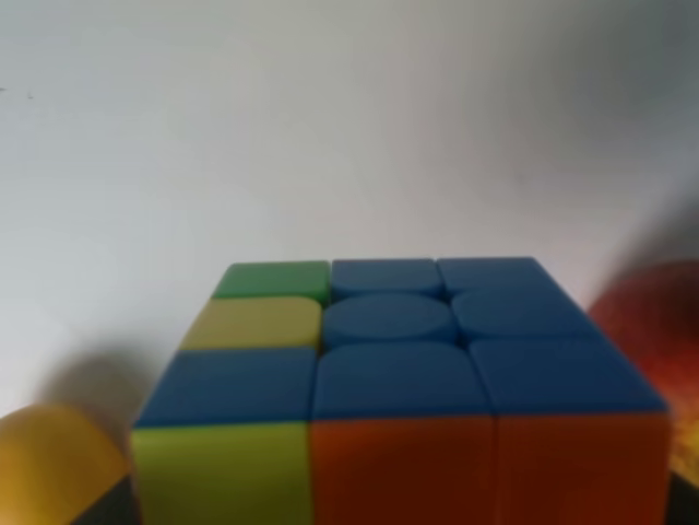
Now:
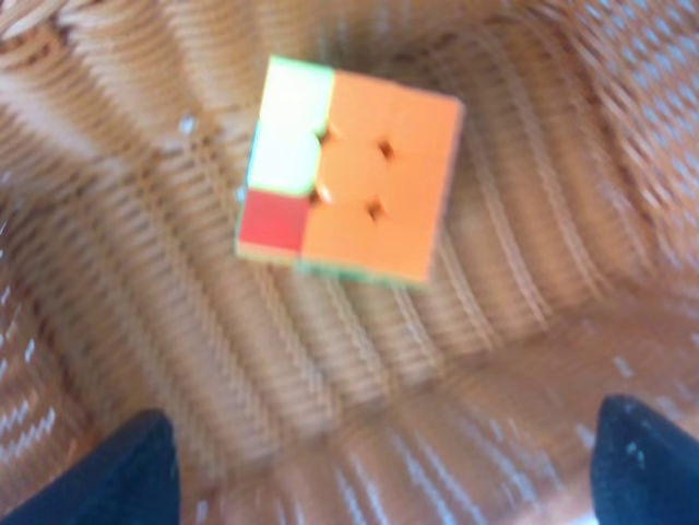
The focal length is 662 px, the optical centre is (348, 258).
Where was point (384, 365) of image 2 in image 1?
out of view
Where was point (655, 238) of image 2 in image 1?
out of view
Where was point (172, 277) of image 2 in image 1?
out of view
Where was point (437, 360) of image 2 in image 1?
out of view
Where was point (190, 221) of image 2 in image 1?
out of view
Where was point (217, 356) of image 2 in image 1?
out of view
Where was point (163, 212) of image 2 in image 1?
out of view
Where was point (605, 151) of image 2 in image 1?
out of view
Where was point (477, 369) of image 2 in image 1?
out of view
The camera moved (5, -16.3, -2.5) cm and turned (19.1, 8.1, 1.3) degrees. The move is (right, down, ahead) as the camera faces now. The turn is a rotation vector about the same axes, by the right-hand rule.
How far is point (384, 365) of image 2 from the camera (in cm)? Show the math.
Match in image 1: out of view, so can't triangulate
Estimated depth ≈ 25.0 cm
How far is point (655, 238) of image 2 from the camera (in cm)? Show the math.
Match in image 1: out of view, so can't triangulate
Estimated depth ≈ 26.2 cm
